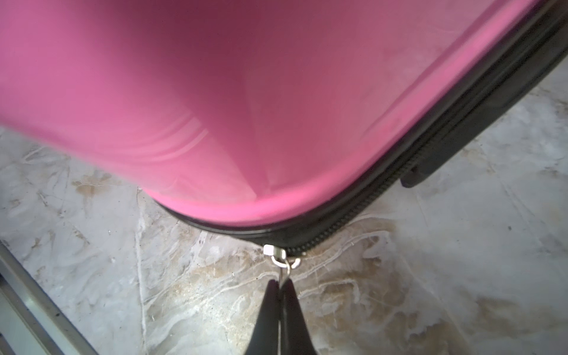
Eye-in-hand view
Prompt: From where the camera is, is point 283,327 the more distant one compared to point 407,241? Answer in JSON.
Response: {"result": false}

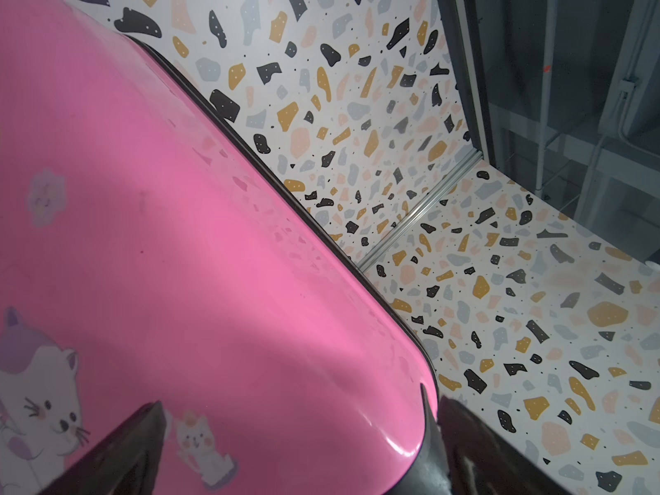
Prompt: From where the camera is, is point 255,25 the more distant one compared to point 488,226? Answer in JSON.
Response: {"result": false}

